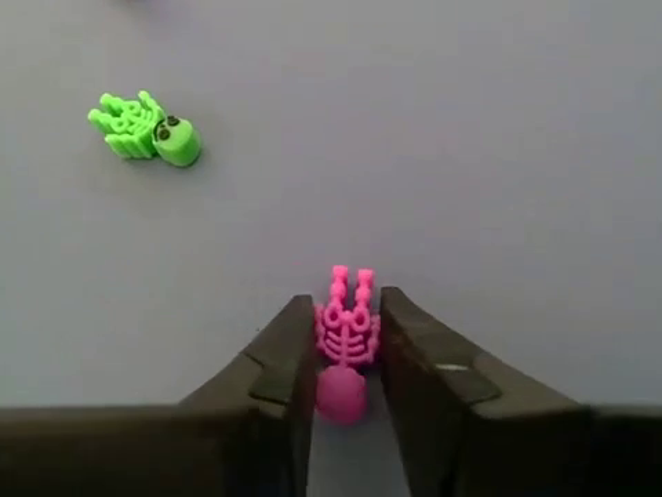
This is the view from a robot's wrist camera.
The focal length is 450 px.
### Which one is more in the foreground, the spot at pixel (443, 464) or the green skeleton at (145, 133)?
the spot at pixel (443, 464)

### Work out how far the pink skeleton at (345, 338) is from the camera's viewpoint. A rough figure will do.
99 mm

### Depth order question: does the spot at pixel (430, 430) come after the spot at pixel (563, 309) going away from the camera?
no

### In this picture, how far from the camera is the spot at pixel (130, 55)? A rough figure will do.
147 mm

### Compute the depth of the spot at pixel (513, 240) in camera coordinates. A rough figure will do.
114 mm

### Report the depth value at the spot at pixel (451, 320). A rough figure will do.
108 mm

